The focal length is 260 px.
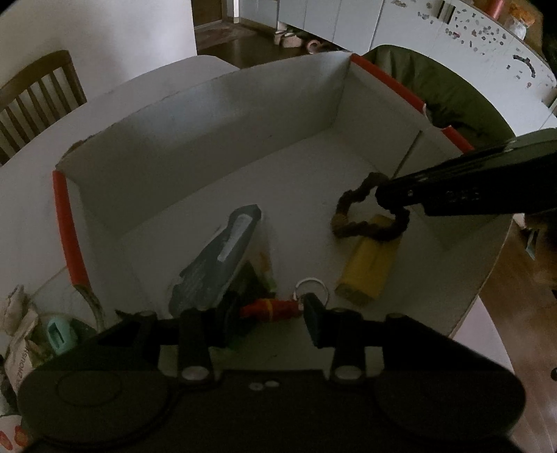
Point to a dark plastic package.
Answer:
(219, 257)

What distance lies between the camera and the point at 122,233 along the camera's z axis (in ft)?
0.648

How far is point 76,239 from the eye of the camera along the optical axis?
0.102 meters

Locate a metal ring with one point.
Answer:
(296, 288)

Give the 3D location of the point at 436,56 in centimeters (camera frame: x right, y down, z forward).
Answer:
(93.7, -104.0, 100.2)

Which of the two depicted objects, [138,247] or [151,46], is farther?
[151,46]

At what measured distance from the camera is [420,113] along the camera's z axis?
0.171 metres

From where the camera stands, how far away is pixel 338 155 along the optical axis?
0.253m

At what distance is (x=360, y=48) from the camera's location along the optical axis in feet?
4.520

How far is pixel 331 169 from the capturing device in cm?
24.4

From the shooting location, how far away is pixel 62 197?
0.108 metres

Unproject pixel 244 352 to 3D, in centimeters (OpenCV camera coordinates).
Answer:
(-2.2, 8.3, 16.7)

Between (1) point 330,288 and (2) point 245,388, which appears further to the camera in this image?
(1) point 330,288

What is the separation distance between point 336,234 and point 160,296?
0.149m

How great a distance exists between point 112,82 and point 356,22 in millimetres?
1528

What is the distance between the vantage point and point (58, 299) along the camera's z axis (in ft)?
0.563

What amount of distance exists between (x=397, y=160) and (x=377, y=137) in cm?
3.0

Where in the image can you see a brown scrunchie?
(368, 212)

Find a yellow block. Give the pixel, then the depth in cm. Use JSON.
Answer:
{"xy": [368, 268], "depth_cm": 17.1}

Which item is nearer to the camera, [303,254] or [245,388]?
[245,388]

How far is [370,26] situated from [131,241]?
183.8 cm
